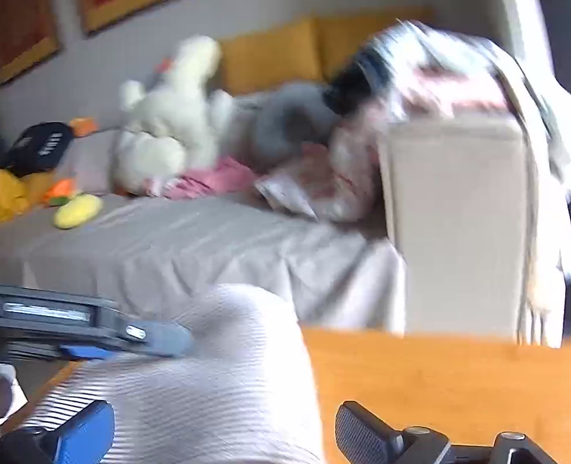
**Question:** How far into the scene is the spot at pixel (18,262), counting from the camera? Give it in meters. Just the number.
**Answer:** 1.209

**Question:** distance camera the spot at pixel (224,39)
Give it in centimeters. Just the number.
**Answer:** 149.3

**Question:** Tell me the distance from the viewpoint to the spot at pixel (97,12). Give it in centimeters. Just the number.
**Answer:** 175.1

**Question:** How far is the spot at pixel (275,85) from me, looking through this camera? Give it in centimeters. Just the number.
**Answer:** 144.3

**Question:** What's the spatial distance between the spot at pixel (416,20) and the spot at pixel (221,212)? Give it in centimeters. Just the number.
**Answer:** 91.2

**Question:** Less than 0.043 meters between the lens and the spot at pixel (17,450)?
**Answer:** No

